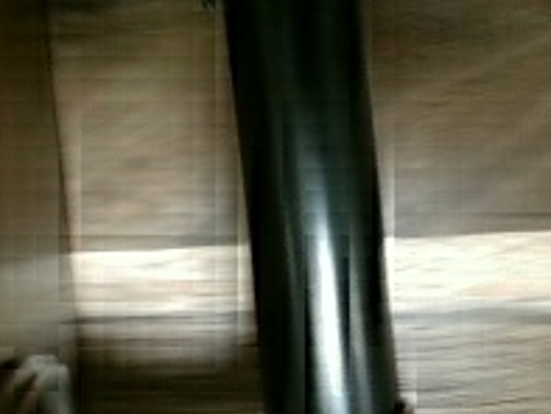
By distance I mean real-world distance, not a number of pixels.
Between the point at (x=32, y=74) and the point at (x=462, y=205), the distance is 0.10 meters.
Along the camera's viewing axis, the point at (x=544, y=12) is 0.20 meters out.
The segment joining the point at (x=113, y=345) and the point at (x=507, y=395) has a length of 0.09 meters.
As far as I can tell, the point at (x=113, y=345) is 0.19 meters from the camera.
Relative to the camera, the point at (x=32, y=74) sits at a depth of 0.17 meters.
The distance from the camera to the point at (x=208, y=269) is 0.19 meters.
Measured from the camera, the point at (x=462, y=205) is 0.20 meters away.
